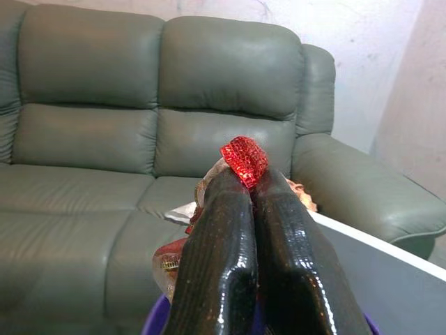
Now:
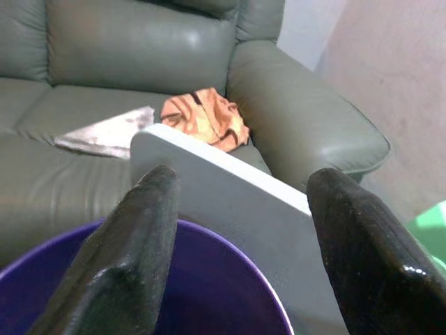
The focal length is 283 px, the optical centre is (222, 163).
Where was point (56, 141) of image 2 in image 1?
[165, 215]
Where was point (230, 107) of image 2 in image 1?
[297, 188]
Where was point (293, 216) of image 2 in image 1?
[369, 253]
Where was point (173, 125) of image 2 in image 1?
hidden
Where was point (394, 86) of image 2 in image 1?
out of view
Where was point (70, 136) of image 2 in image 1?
[175, 211]
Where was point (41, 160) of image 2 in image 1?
[158, 227]
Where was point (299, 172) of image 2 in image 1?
hidden
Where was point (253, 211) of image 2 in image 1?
[335, 251]
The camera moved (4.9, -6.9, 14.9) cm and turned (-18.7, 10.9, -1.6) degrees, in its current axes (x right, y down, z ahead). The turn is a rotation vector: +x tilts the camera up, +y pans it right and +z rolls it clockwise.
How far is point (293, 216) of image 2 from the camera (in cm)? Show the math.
In image 1: (369, 253)
Lens distortion: small
Corrected for the turn = (369, 253) rotated by (18.7, -10.9, 1.6) degrees = (300, 158)
Shift in y = 158 - 216 = -58 px
Pixels from centre = 158 - 163 = -5 px
Depth = (focal length * move down - pixels from centre * move ahead) / shift = (283 * (-6.9) - (-5) * 14.9) / (-58) = (-1952.7 - (-74.5)) / (-58) = -1878.2 / (-58) = 32.4 cm
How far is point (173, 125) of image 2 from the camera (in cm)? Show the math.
In image 1: hidden, so can't triangulate
Depth by eye: about 73.2 cm
